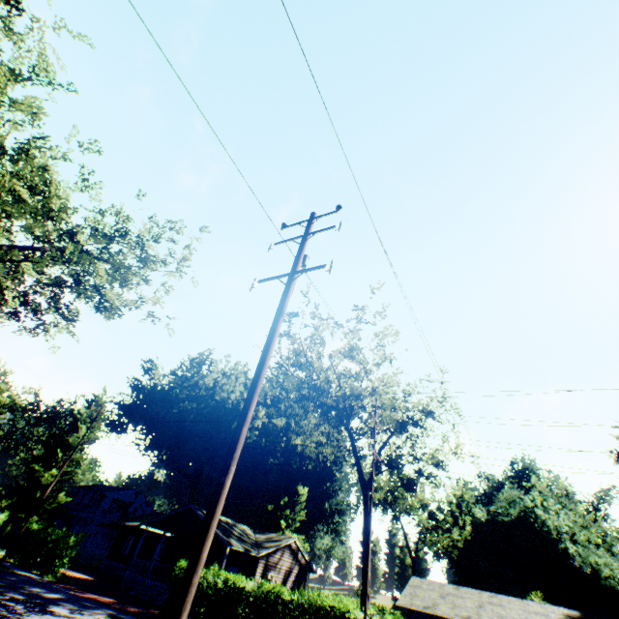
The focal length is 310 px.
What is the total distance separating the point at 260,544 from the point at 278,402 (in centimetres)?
2949

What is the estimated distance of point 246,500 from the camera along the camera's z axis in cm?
5369

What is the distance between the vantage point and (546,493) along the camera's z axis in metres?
48.3

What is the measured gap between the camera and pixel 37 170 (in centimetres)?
1477

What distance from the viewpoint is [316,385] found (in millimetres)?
32781

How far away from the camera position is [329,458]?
180 feet

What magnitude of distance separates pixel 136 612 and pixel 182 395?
3586 centimetres

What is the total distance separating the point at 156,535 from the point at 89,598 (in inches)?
627

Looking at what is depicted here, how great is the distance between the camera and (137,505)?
56.3 metres

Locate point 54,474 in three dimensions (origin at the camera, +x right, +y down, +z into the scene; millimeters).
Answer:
(-30544, 19764, 37094)

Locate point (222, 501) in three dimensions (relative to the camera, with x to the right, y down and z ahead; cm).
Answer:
(-131, 291, 469)

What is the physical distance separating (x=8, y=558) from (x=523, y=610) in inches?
1667

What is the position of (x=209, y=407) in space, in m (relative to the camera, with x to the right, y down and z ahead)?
(-17.88, 17.53, 55.28)

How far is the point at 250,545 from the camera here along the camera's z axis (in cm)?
2812

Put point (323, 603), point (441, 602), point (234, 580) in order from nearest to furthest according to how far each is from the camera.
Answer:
point (323, 603) < point (234, 580) < point (441, 602)

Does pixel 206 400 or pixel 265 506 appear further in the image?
pixel 206 400

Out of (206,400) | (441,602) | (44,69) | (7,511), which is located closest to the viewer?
(44,69)

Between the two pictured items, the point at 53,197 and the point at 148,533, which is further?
the point at 148,533

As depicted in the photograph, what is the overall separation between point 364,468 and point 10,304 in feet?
144

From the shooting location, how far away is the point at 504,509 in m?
51.1

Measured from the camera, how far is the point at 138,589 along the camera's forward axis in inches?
996

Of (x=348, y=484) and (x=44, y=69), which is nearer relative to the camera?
(x=44, y=69)

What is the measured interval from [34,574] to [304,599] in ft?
71.1
